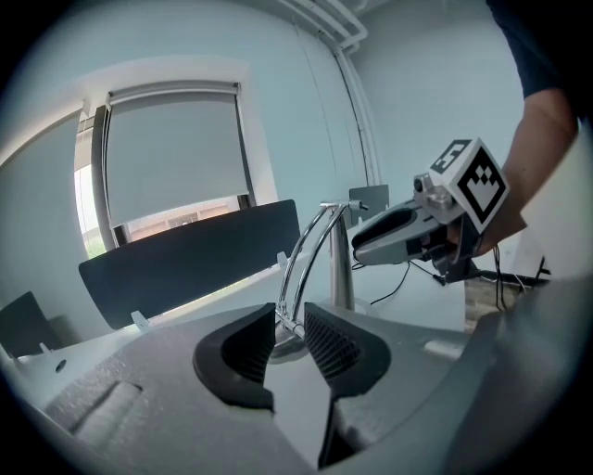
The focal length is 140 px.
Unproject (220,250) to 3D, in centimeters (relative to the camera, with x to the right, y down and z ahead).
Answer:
(-23.9, 4.5, 41.8)

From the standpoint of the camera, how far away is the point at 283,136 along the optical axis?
0.613 metres

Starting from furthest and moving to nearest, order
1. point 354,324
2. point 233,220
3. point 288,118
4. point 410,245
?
point 288,118 > point 233,220 > point 410,245 > point 354,324

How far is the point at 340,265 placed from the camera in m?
0.195

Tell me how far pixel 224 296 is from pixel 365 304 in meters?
0.427

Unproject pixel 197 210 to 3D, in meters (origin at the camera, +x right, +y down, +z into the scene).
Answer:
(-0.528, -0.140, 0.662)

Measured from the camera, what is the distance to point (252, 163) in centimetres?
69.1

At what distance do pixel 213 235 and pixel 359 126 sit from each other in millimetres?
1550

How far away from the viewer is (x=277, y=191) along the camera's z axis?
62.0 centimetres

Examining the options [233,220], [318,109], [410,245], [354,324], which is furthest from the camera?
[318,109]

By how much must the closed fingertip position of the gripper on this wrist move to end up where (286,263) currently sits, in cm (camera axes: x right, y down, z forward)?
(-4.4, 6.3, 46.5)

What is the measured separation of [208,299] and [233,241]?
0.716ft

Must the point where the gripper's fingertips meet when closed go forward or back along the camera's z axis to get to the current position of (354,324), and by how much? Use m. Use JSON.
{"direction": "back", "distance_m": 0.043}

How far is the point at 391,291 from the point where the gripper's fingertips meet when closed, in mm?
313

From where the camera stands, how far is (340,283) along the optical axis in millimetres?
202

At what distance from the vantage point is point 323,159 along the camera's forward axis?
0.811 metres

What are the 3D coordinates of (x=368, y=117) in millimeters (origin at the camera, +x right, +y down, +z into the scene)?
(732, -1194, 1060)

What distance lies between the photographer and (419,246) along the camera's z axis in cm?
12.3

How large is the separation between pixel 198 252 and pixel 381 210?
1365 millimetres

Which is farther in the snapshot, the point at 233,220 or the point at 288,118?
the point at 288,118

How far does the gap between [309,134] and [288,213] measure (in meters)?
0.537

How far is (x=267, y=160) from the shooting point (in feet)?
1.923

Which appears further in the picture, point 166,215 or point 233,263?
point 166,215

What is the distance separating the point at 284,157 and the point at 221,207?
45.2 cm

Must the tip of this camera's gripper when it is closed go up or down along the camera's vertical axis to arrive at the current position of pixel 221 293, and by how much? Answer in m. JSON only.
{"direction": "down", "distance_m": 0.147}

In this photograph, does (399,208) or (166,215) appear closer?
(399,208)

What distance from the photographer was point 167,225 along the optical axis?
1.868 feet
